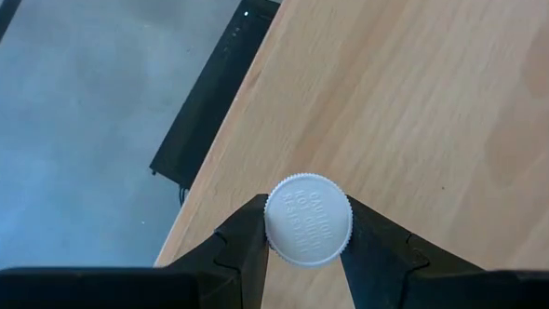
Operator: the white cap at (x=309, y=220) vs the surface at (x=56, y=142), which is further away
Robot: the surface at (x=56, y=142)
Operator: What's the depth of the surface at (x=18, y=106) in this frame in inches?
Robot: 41.5 inches
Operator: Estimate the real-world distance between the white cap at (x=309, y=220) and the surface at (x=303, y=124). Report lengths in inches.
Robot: 2.7 inches
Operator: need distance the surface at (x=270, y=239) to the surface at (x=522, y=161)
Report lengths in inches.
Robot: 5.1 inches
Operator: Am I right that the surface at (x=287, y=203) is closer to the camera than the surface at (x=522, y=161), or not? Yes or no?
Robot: yes
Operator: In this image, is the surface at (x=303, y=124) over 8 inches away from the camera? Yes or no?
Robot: no
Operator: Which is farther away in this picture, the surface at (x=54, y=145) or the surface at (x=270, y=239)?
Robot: the surface at (x=54, y=145)
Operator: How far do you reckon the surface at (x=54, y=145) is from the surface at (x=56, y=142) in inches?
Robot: 0.4 inches
